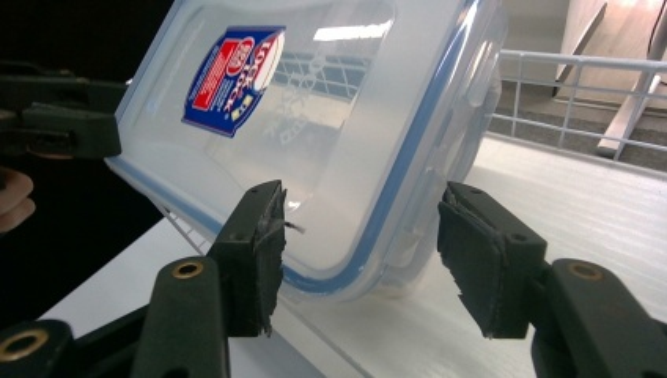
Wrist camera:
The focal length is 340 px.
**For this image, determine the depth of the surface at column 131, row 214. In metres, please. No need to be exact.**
1.23

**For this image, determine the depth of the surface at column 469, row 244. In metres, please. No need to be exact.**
0.08

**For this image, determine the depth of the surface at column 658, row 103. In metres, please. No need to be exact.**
1.28

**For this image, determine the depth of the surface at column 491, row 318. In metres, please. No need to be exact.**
0.07

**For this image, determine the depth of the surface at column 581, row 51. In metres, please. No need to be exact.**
1.60

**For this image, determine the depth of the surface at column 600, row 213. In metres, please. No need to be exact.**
0.37

